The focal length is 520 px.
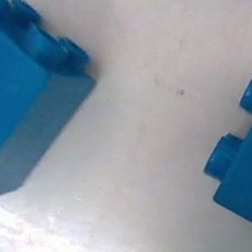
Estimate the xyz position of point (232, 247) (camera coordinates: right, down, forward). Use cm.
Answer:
(2.8, 3.2, 13.3)

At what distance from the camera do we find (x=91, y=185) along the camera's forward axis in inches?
5.62

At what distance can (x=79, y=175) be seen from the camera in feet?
0.47

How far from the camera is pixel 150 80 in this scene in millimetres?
137

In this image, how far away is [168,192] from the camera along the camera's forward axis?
137 mm

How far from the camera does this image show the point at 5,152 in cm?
12.0

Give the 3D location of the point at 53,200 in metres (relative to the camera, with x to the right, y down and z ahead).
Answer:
(-0.020, 0.021, 0.146)

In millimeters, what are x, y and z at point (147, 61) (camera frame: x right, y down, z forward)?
(6, -17, 137)

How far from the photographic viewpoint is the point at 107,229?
0.466 ft

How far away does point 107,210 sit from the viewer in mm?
142

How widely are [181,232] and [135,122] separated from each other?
3.2 centimetres

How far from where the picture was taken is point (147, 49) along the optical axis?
13.7 centimetres

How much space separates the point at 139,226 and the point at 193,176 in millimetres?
20

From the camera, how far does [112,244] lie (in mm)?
142
